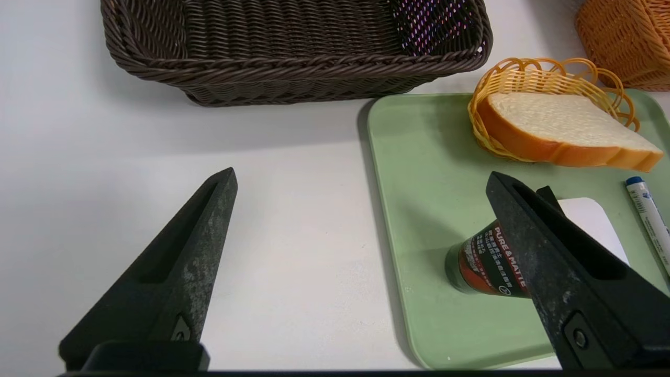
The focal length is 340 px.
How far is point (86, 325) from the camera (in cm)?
6.4
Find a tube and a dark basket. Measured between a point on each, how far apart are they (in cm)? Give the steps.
Tube: pixel (484, 259), depth ≈ 25.8 cm
Dark basket: pixel (293, 47), depth ≈ 35.8 cm
Difference across the image ≈ 26.0 cm
Depth difference = 35.8 - 25.8 = 10.0 cm
Straight-line distance = √(difference across the image² + depth difference²) = √(26.0² + 10.0²) = 27.9 cm
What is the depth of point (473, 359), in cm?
29.1
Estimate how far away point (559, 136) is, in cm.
28.4
